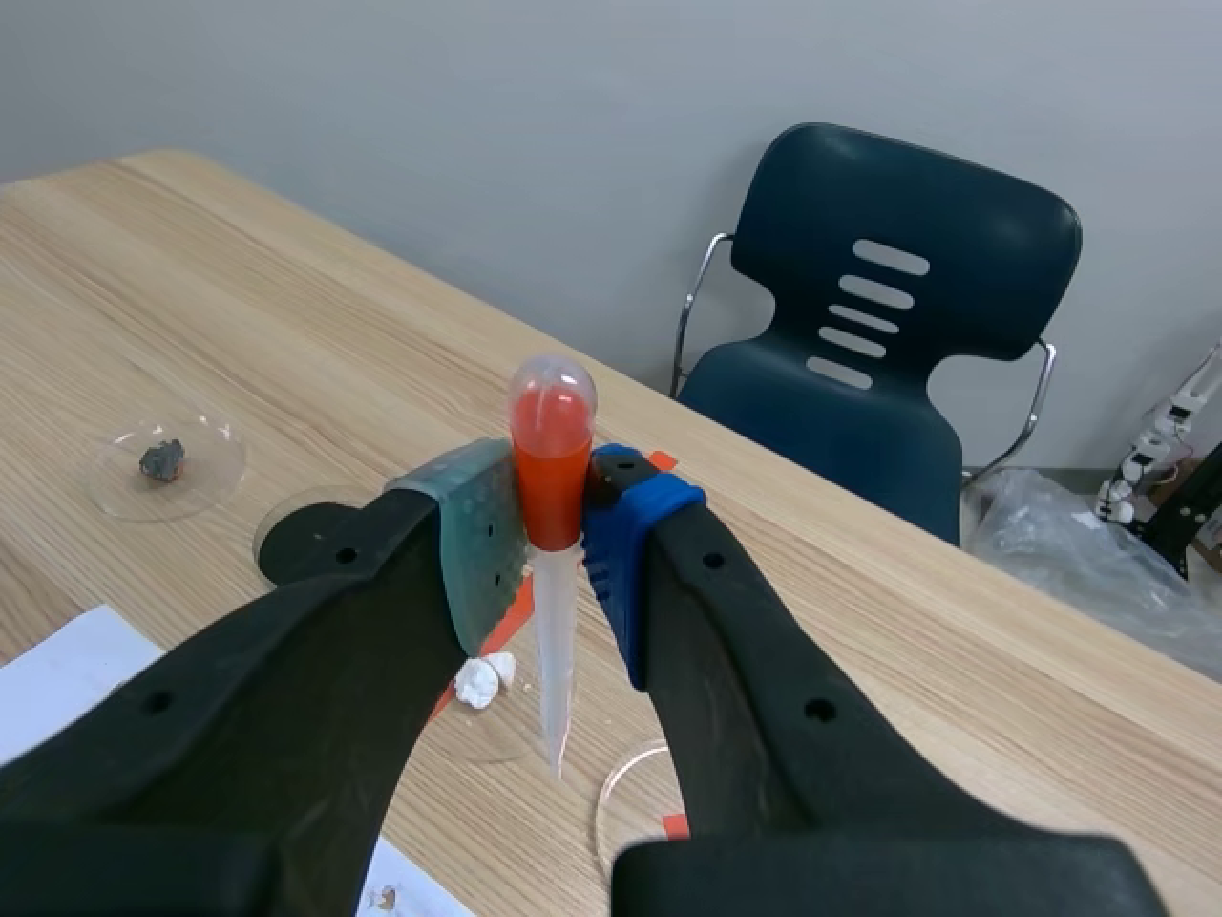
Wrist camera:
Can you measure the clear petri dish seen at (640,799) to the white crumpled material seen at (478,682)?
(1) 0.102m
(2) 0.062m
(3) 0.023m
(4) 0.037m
1
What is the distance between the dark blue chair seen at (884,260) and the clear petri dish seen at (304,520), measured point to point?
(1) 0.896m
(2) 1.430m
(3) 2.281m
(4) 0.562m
1
